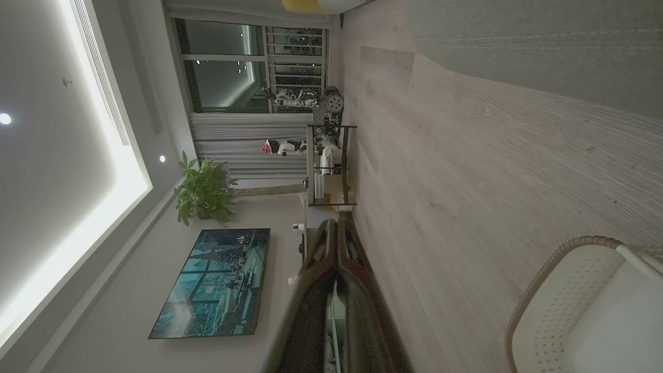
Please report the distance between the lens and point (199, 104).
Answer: 384.2 centimeters or so.
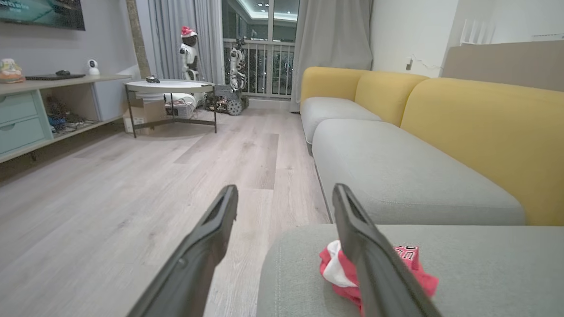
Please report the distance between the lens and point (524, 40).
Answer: 136.4 centimeters or so.
